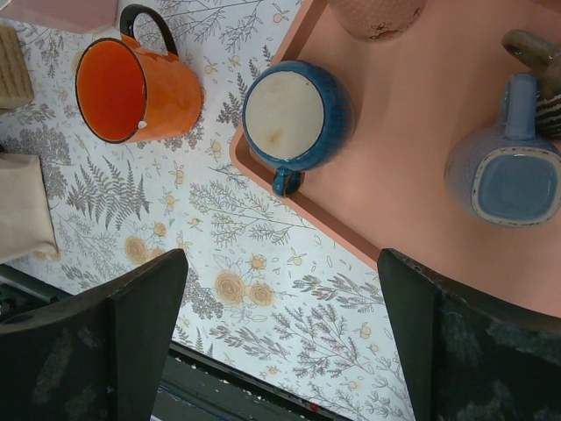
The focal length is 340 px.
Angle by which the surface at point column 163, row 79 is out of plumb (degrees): 3 deg
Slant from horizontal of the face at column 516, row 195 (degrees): 1 deg
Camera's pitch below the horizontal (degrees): 63 deg
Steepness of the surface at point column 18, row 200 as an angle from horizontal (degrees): 79 deg
